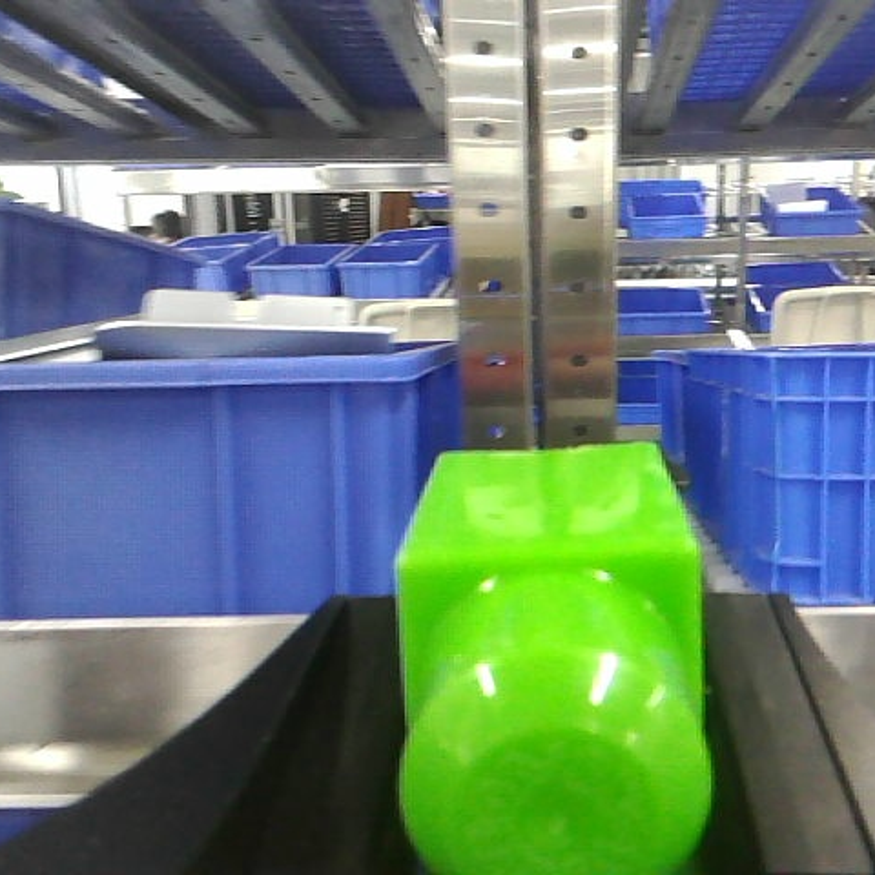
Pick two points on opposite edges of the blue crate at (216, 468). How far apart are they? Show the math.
Actual size ≈ 14.4 cm
Endpoints: (212, 361), (223, 612)
Size in pixels = sqrt((223 - 212)^2 + (612 - 361)^2) = 251 px
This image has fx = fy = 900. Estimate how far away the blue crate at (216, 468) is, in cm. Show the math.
Depth = focal length * actual size / size in pixels = 900 * 14.4 / 251 = 51.6 cm
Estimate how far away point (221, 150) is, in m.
1.03
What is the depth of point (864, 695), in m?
0.52
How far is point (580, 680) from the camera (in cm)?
7.9
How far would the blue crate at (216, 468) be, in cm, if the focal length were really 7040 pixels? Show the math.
Depth = focal length * actual size / size in pixels = 7040 * 14.4 / 251 = 403.9 cm
